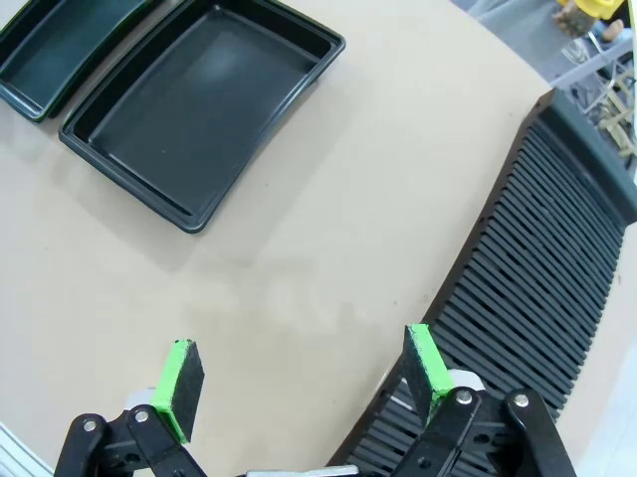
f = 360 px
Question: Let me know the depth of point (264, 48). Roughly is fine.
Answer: 11 inches

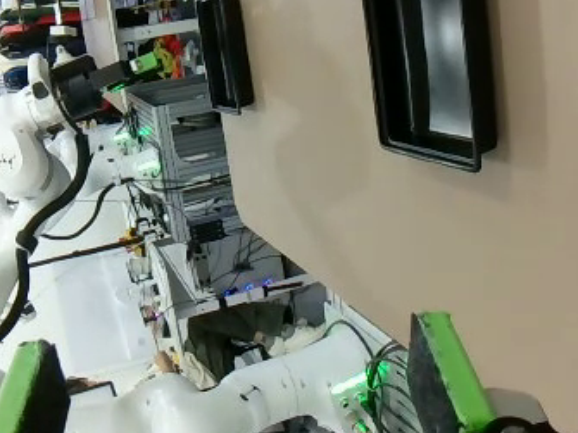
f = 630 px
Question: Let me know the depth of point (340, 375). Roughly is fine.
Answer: 41 inches

